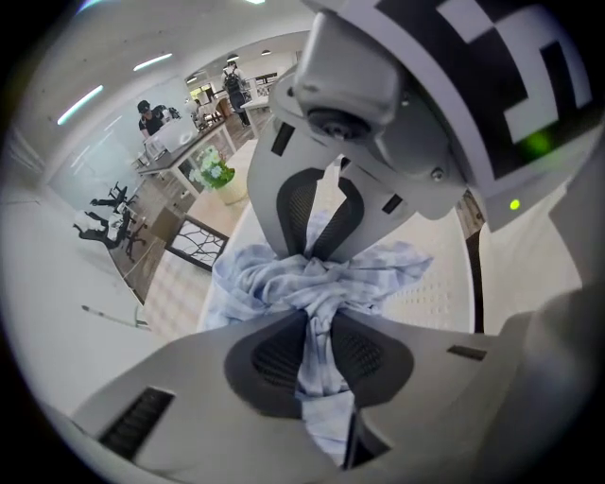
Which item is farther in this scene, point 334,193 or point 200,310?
point 334,193

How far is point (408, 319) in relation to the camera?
267 millimetres

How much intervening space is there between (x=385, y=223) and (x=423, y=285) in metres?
0.329

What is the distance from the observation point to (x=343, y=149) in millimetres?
79

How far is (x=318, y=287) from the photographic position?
3.35 inches

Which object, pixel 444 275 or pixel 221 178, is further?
pixel 221 178

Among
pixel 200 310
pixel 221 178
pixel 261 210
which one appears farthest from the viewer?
pixel 221 178

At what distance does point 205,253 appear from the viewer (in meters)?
0.334

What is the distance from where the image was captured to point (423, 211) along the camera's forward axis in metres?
0.085

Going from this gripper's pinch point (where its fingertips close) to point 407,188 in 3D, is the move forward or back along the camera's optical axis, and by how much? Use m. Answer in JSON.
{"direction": "back", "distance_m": 0.028}

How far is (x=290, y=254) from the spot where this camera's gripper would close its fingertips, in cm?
4.8

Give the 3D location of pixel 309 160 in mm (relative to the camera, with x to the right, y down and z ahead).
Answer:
(-3, -50, 86)

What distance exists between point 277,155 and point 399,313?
371 mm

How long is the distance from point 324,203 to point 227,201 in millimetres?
335

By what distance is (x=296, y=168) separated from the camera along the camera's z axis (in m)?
0.090

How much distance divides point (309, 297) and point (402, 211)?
86mm

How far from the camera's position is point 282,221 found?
0.360ft

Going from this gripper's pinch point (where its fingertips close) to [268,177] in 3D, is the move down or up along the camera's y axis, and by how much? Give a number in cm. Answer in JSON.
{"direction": "up", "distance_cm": 9.6}

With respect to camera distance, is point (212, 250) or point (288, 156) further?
point (212, 250)

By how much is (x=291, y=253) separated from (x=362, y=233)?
59 mm

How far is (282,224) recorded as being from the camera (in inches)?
4.35

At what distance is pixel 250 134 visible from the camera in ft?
7.425

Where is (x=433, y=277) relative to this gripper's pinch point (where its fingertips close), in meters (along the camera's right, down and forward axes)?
(0.306, 0.053, 0.192)

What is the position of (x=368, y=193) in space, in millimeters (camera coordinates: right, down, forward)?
(37, -29, 91)

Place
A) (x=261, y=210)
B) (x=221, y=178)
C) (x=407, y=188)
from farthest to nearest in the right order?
(x=221, y=178)
(x=261, y=210)
(x=407, y=188)

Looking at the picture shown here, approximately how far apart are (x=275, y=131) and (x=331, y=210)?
0.349 metres

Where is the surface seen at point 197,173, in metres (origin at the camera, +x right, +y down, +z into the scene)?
(-0.342, -0.187, 0.331)
